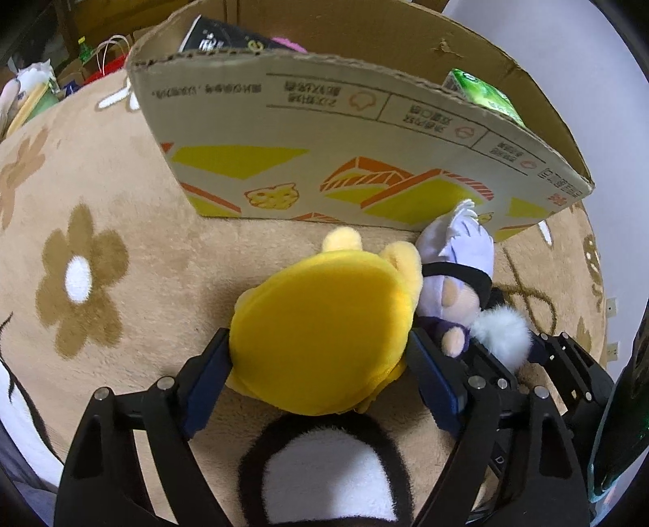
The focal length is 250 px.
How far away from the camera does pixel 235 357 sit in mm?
97

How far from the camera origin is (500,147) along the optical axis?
71 millimetres

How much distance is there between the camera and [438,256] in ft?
0.353

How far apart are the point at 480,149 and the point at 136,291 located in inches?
7.48

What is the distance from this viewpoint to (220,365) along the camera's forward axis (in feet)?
0.293

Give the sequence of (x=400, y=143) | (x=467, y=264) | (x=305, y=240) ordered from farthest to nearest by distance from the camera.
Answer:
1. (x=305, y=240)
2. (x=467, y=264)
3. (x=400, y=143)

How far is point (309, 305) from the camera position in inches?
3.67

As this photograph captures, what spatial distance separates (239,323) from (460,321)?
104mm

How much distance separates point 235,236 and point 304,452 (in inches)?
5.25

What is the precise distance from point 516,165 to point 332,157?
0.083 meters

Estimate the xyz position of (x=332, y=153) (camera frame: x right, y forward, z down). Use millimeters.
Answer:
(4, 88, -42)

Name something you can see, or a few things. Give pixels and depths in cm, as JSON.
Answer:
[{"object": "yellow plush", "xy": [324, 336], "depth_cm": 9.5}, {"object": "cardboard box", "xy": [364, 134], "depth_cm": 7.7}]

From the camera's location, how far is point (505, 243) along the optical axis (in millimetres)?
182

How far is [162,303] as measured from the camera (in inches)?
4.86

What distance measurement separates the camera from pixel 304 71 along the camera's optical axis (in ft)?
0.168

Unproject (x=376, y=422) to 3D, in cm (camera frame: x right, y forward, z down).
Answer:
(3.3, 12.5, 9.4)

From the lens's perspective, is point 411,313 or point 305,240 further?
point 305,240

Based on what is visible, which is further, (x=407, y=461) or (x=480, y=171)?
(x=407, y=461)
